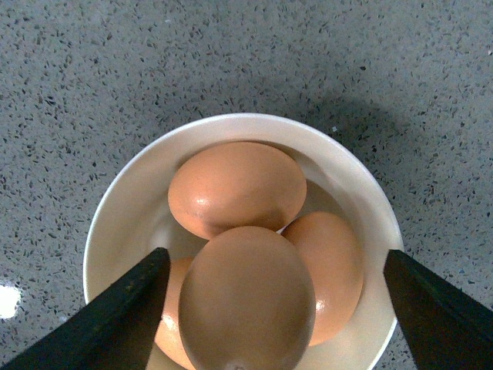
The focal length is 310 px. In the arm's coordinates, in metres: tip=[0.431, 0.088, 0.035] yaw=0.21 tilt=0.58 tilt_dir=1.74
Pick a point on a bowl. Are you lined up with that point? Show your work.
Bowl: pixel (134, 223)
Spot straight below the gripper: (270, 257)
Offset right in the image ≈ -0.055 m
Offset up in the image ≈ 0.009 m
Image right, in the arm's axes = (cos(yaw), sin(yaw)) = (cos(0.21), sin(0.21)) = (0.978, 0.208)
Image up, in the arm's axes = (-sin(yaw), cos(yaw)) = (-0.208, 0.978)
Move = offset right * image right + offset up * image up = -0.055 * (0.978, 0.208) + 0.009 * (-0.208, 0.978) = (-0.056, -0.003) m
New position = tip + move = (0.431, 0.088) + (-0.056, -0.003) = (0.375, 0.085) m
Distance to move = sqrt((-0.056)^2 + (-0.003)^2) = 0.056 m
Lined up (within 0.02 m)? 0.056 >= 0.02, so no
